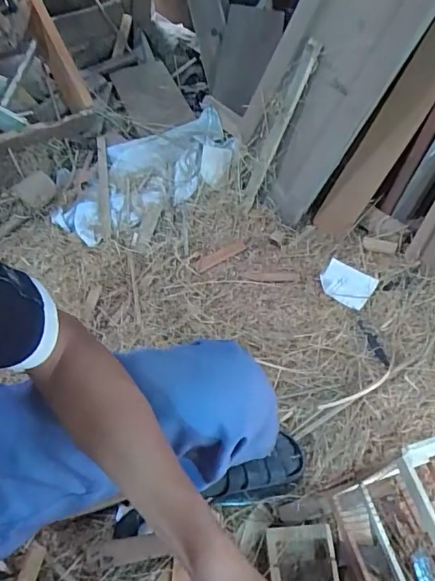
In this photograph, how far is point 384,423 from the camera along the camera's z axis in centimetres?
99.5

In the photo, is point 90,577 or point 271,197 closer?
point 90,577

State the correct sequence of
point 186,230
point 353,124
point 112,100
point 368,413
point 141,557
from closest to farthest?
point 141,557, point 368,413, point 353,124, point 186,230, point 112,100

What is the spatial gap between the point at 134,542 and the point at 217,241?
0.741m

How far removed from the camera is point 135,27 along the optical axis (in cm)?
175.3

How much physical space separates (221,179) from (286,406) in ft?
2.239

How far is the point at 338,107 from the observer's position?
1130 mm

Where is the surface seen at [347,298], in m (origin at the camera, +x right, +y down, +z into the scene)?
(0.317, 0.020, 1.172)

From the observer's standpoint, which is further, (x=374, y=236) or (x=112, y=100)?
(x=112, y=100)

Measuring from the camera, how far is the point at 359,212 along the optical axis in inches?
51.24

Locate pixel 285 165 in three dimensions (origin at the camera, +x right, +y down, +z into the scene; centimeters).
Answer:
(18.5, -33.9, 131.6)

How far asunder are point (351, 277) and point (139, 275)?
0.531 meters

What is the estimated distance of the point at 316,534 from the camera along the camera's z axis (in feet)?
2.755

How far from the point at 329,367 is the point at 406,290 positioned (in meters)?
0.299

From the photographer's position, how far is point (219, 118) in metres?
1.519

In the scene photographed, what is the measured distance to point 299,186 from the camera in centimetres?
133.4

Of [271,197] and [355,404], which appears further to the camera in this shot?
[271,197]

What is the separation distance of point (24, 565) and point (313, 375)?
638 millimetres

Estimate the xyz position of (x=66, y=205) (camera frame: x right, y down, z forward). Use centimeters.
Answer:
(-39.2, -22.0, 125.5)

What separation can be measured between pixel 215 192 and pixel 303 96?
1.119 ft

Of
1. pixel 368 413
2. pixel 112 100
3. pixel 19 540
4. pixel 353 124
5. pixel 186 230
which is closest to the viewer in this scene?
pixel 19 540

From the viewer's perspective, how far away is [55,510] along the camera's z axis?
49.5 cm

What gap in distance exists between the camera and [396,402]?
1.023 meters
